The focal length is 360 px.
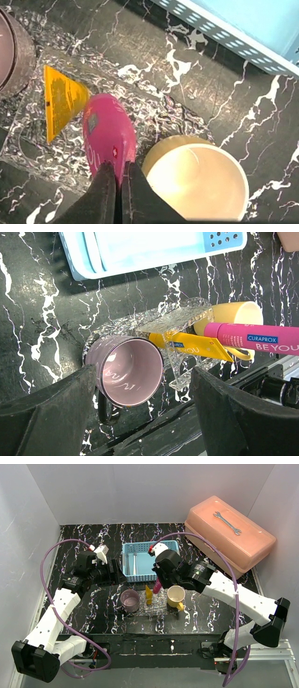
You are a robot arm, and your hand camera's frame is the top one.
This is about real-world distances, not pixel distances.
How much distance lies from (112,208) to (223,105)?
29.7 cm

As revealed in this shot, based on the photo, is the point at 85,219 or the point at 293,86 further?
the point at 293,86

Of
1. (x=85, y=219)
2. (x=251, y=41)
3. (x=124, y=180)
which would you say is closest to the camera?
(x=85, y=219)

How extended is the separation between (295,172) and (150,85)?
7.13 inches

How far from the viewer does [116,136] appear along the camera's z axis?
0.156m

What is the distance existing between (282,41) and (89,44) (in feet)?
0.642

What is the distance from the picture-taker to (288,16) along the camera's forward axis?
0.373m

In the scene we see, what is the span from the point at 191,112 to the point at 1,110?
7.65 inches

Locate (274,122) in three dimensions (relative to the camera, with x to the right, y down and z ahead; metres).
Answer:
(0.130, 0.012, 0.382)

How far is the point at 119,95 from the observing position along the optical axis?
36.4cm

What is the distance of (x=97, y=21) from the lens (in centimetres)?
35.9

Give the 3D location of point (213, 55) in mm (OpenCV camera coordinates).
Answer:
(65, -58, 372)

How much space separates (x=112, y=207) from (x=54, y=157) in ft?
0.930

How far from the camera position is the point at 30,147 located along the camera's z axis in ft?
1.182

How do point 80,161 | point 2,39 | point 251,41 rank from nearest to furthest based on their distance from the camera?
1. point 251,41
2. point 2,39
3. point 80,161

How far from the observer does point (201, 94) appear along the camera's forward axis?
37.3 cm

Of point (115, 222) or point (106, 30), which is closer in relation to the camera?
point (115, 222)

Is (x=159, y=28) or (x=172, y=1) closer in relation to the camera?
(x=172, y=1)

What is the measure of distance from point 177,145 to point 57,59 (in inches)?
6.27

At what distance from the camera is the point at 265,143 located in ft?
1.257

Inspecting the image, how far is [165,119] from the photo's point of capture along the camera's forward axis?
371 mm

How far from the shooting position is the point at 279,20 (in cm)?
37.2

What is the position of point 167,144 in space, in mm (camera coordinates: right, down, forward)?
(14, 27, 293)
